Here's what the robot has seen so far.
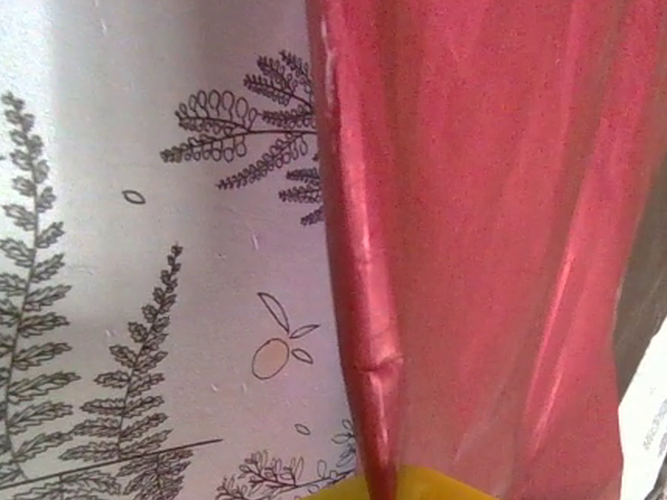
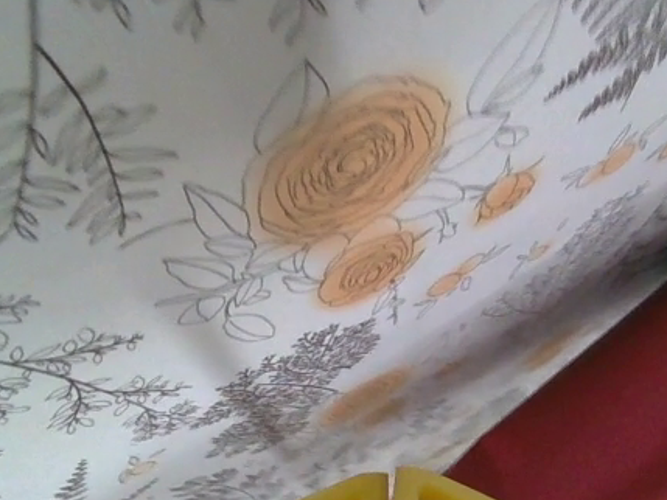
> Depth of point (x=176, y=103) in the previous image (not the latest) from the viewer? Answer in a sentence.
It's roughly 8 cm from the lens.
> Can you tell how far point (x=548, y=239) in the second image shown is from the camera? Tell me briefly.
Maybe 20 cm.
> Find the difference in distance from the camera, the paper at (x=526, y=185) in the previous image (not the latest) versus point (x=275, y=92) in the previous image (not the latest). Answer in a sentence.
Depth difference is 4 cm.
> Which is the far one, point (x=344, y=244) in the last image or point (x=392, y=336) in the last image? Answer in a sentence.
Point (x=392, y=336) in the last image is the more distant one.
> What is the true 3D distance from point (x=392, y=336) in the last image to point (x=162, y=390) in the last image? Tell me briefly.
8 cm or so.
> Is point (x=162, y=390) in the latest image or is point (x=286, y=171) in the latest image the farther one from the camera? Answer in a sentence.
Point (x=162, y=390) in the latest image is farther.
